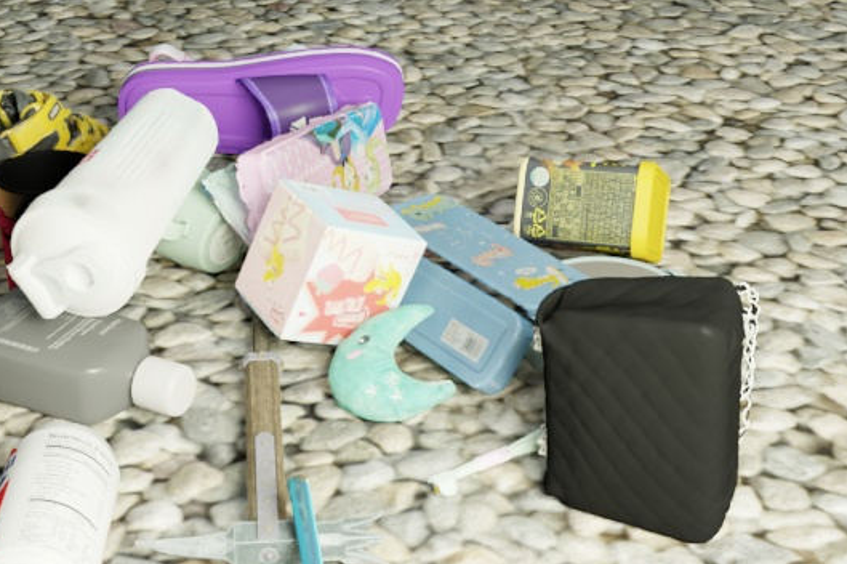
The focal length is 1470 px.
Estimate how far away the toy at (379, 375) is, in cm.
102.3
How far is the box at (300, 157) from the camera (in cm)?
122.6
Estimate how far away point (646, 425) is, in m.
0.85
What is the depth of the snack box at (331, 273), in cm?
107.3
